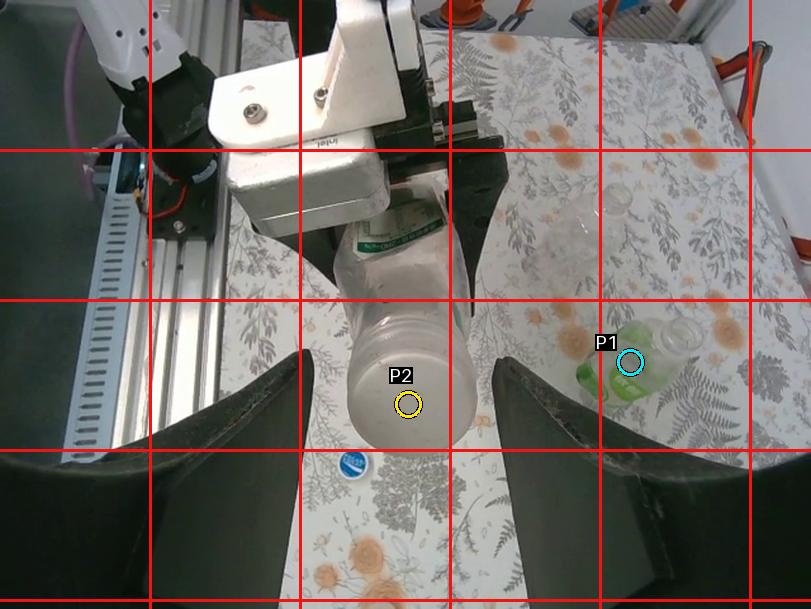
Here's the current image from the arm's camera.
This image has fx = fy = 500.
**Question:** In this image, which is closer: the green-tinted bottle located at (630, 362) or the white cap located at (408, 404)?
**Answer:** white cap

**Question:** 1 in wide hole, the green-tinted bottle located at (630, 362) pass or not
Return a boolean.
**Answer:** False

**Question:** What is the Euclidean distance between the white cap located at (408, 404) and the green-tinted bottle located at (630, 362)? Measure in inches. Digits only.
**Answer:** 13.7

